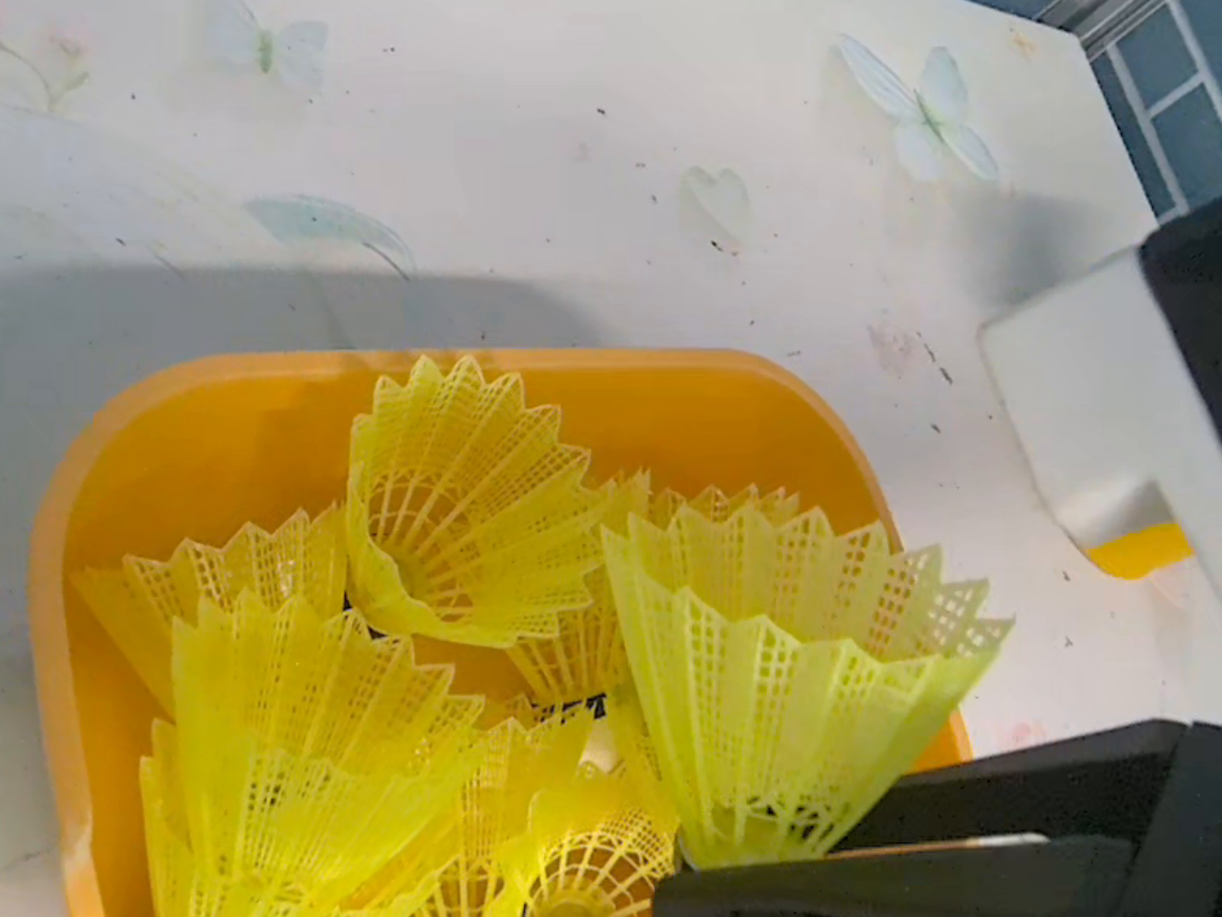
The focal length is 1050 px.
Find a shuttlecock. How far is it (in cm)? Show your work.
Pixel: (809, 654)
Opposite edges: (640, 703), (1007, 629)
Size in pixels = √((1007 − 640)² + (703 − 629)²) = 374 px
Physical size ≈ 6.9 cm
Depth = focal length × physical size / size in pixels = 1050 × 6.9 / 374 = 19.4 cm
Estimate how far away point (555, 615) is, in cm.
25.5
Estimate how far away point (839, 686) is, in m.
0.176
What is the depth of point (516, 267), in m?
0.376
